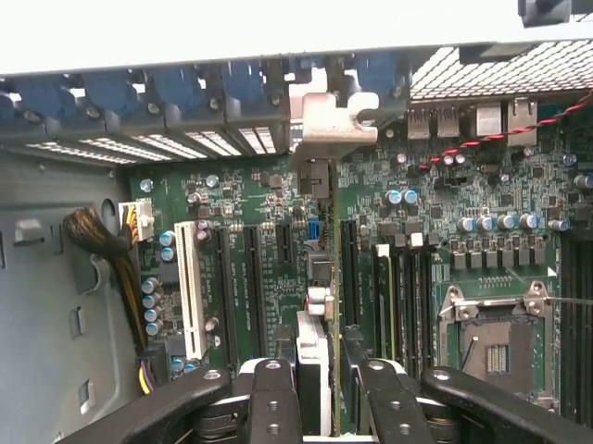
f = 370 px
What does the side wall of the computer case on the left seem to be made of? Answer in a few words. Painted sheet metal
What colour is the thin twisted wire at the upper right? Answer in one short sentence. The twisted wire is red and black.
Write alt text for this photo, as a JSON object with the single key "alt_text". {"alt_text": "A view into an open computer case, with a gripper's dark fingers at the bottom holding an upright circuit card above the main board."}
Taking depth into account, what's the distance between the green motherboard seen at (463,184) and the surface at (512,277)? I'd say 0.071 metres.
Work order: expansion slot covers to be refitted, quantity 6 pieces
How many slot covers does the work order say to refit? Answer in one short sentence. The work order says to refit 6 pieces.
